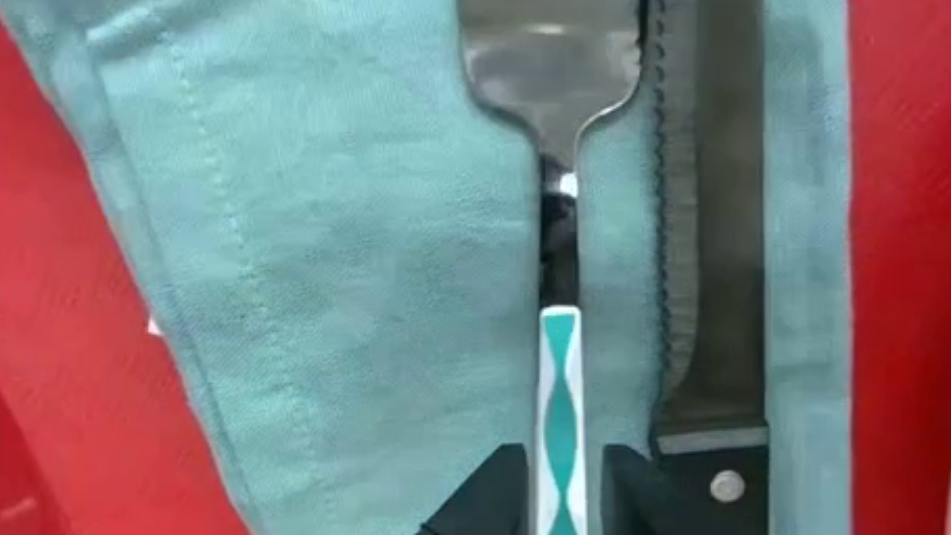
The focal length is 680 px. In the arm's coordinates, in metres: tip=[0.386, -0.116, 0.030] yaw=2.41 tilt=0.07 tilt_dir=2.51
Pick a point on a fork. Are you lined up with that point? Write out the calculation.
Fork: at (554, 295)
Going straight down, the gripper lands at: (561, 445)
Error right in the image ≈ -0.001 m
Error up in the image ≈ 0.027 m
Image right, in the arm's axes = (cos(yaw), sin(yaw)) = (cos(2.41), sin(2.41)) = (-0.744, 0.668)
Image up, in the arm's axes = (-sin(yaw), cos(yaw)) = (-0.668, -0.744)
Move = error right × image right + error up × image up = -0.001 × (-0.744, 0.668) + 0.027 × (-0.668, -0.744) = (-0.017, -0.021) m
Goal = tip + move = (0.386, -0.116) + (-0.017, -0.021) = (0.369, -0.137) m
Distance to move = √((-0.017)² + (-0.021)²) = 0.027 m
Lined up (within 0.02 m)? 0.027 ≥ 0.02, so no
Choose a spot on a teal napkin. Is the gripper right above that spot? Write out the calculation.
Teal napkin: at (339, 253)
Going straight down, the gripper lands at: (561, 445)
Error right in the image ≈ -0.038 m
Error up in the image ≈ 0.035 m
Image right, in the arm's axes = (cos(yaw), sin(yaw)) = (cos(2.41), sin(2.41)) = (-0.744, 0.668)
Image up, in the arm's axes = (-sin(yaw), cos(yaw)) = (-0.668, -0.744)
Move = error right × image right + error up × image up = -0.038 × (-0.744, 0.668) + 0.035 × (-0.668, -0.744) = (0.005, -0.051) m
Goal = tip + move = (0.386, -0.116) + (0.005, -0.051) = (0.391, -0.167) m
Distance to move = √(0.005² + (-0.051)²) = 0.051 m
Lined up (within 0.02 m)? 0.051 ≥ 0.02, so no
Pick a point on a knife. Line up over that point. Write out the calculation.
Knife: at (709, 230)
Going straight down, the gripper lands at: (561, 445)
Error right in the image ≈ 0.023 m
Error up in the image ≈ 0.038 m
Image right, in the arm's axes = (cos(yaw), sin(yaw)) = (cos(2.41), sin(2.41)) = (-0.744, 0.668)
Image up, in the arm's axes = (-sin(yaw), cos(yaw)) = (-0.668, -0.744)
Move = error right × image right + error up × image up = 0.023 × (-0.744, 0.668) + 0.038 × (-0.668, -0.744) = (-0.042, -0.013) m
Goal = tip + move = (0.386, -0.116) + (-0.042, -0.013) = (0.344, -0.129) m
Distance to move = √((-0.042)² + (-0.013)²) = 0.044 m
Lined up before moving (within 0.02 m)? 0.044 ≥ 0.02, so no
